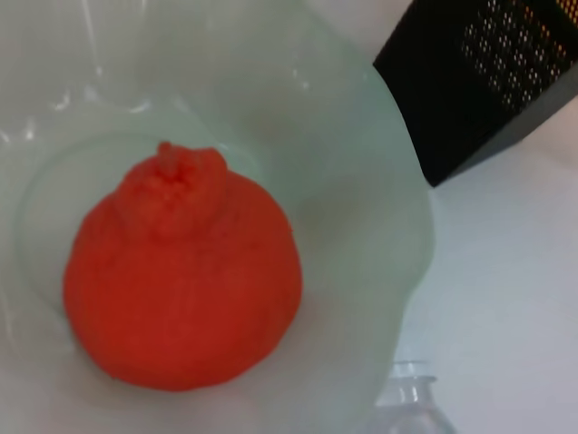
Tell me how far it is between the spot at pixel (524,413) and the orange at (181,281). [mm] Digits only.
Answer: 178
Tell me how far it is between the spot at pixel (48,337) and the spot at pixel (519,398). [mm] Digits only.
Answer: 204
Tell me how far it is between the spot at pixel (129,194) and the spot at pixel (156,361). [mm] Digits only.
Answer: 53
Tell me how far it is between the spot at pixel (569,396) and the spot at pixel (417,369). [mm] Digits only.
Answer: 78
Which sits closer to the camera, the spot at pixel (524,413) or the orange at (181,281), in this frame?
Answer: orange at (181,281)
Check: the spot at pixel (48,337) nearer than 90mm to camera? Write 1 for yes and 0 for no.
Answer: 0
